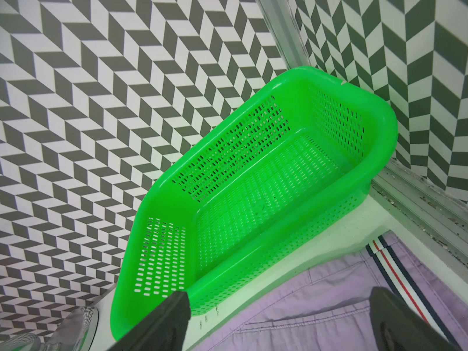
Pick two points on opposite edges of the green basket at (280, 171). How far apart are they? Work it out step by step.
True size ≈ 36.5 cm
Edge pixels: (112, 302), (375, 95)
Size in pixels = √((375 − 112)² + (302 − 95)²) = 335 px
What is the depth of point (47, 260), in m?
0.41
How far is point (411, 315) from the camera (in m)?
0.07
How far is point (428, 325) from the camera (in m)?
0.07
